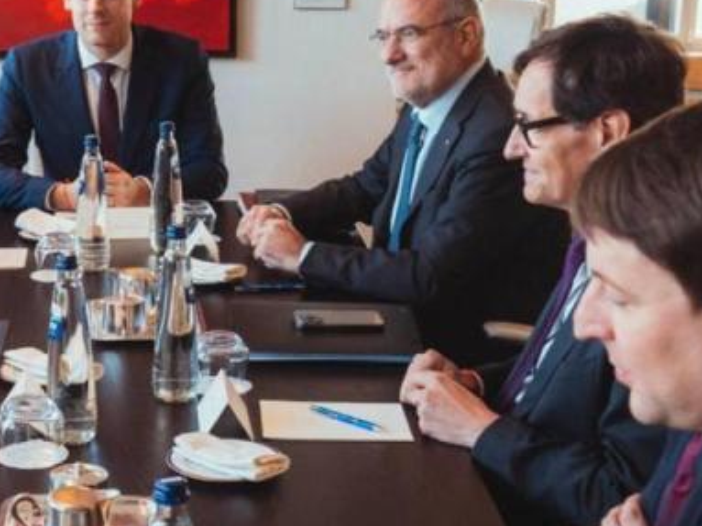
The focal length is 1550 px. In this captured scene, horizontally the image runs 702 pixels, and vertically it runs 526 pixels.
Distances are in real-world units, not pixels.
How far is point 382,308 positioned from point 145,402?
0.73 m

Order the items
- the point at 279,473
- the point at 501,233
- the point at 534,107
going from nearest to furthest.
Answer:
1. the point at 279,473
2. the point at 534,107
3. the point at 501,233

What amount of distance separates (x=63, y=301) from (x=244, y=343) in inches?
18.9

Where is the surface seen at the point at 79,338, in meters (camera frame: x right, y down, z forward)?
(-0.38, 0.11, 2.17)

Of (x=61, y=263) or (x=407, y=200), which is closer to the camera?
(x=61, y=263)

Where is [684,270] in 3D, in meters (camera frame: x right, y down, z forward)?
(0.28, 0.01, 1.39)

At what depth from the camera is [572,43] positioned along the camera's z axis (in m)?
2.50

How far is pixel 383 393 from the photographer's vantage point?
2.49 m

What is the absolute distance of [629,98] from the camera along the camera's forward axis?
2475 mm

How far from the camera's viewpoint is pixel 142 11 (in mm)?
5285

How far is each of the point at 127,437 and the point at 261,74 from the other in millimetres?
3331

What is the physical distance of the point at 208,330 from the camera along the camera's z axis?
2741 millimetres

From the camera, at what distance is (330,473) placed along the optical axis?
6.91 ft

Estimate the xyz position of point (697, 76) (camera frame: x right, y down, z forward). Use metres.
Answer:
(2.10, -1.14, 10.04)

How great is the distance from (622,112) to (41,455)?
1045mm

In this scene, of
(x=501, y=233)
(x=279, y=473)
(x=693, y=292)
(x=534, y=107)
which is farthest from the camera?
(x=501, y=233)

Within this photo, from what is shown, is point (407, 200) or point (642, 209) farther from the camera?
point (407, 200)

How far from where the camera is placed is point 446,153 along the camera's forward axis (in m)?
3.37

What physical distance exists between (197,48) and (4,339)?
1.82 metres

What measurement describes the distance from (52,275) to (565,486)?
1358mm

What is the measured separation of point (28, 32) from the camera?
17.3 ft

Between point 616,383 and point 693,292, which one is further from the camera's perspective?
point 616,383

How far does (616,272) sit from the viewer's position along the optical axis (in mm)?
1439
